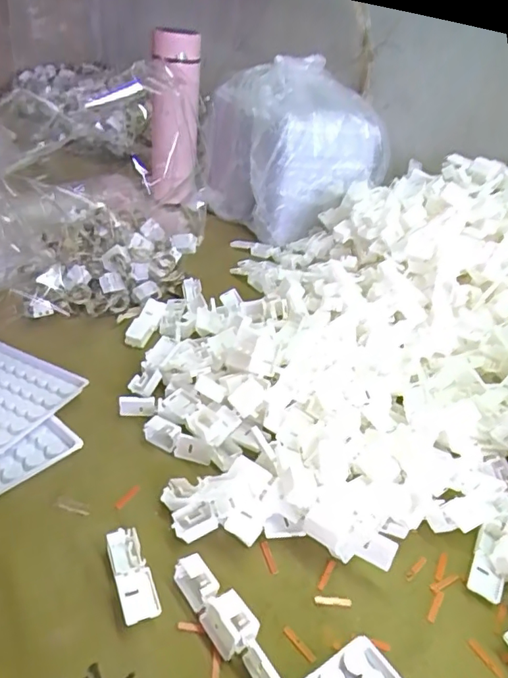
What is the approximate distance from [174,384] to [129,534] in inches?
5.37

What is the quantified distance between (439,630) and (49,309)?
40.7cm

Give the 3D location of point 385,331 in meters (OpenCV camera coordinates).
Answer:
(0.121, -0.007, 0.488)

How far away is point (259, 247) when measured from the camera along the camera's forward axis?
26.54 inches

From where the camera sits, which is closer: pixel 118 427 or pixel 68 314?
pixel 118 427

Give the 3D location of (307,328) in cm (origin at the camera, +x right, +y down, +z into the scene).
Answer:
(4.5, -0.9, 44.9)

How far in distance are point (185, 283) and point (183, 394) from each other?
184mm

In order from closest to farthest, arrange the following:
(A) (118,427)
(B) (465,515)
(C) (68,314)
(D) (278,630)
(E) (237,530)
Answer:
(D) (278,630) < (E) (237,530) < (B) (465,515) < (A) (118,427) < (C) (68,314)

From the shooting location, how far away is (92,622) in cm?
28.4

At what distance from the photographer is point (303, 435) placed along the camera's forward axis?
1.236 feet

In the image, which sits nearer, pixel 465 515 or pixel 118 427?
pixel 465 515

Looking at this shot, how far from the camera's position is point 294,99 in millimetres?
655

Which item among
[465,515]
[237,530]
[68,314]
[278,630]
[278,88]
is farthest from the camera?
[278,88]

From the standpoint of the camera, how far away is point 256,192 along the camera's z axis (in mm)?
644

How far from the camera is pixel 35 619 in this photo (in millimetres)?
283

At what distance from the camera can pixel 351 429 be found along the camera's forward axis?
0.38 m

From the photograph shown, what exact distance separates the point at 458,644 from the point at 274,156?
0.51 metres

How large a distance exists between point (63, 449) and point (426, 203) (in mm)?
445

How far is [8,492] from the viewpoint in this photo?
13.67 inches

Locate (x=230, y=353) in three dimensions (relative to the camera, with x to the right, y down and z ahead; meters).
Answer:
(-0.019, 0.012, 0.440)

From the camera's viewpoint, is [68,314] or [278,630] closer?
[278,630]

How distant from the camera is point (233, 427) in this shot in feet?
1.29

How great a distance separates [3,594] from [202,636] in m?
0.11
